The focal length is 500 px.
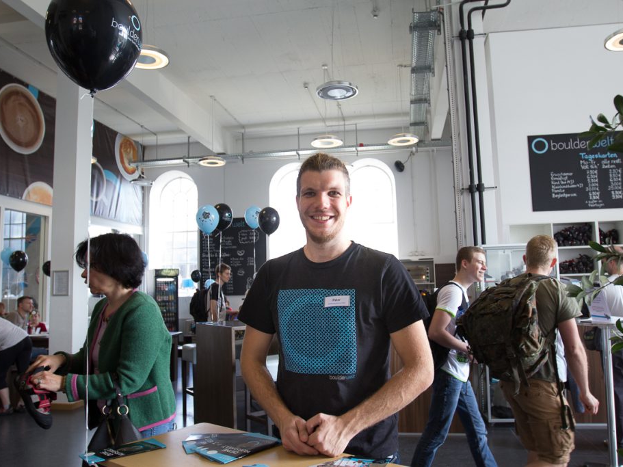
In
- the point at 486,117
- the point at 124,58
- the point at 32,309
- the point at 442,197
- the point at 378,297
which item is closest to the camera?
the point at 378,297

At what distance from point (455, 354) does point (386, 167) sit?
353 inches

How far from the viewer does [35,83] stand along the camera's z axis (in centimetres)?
880

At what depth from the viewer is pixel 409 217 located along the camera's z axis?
11.3m

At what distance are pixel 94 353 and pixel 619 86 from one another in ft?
20.8

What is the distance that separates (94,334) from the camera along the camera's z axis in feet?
7.19

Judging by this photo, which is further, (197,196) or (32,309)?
(197,196)

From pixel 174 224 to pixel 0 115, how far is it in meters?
5.35

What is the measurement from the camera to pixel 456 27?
5553 mm

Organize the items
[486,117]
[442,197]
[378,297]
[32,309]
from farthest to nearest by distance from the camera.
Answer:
[442,197], [32,309], [486,117], [378,297]

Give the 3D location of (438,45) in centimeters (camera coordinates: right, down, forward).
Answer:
(190, -283, 754)

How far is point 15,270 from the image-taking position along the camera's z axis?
27.8 ft

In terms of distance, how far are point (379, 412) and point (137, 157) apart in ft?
40.1

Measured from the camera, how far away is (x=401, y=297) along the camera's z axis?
1.53 metres

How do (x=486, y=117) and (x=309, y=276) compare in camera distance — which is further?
(x=486, y=117)

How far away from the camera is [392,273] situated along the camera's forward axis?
1566mm

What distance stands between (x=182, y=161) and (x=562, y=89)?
8.24m

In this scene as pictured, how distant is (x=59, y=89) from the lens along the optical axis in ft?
21.2

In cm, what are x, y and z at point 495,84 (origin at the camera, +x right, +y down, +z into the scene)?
(215, -174, 585)

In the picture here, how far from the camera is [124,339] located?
1975 mm

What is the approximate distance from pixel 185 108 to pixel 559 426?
8981 mm

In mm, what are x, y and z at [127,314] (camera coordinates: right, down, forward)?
(-731, 324, 2012)

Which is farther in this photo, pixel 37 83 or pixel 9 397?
pixel 37 83
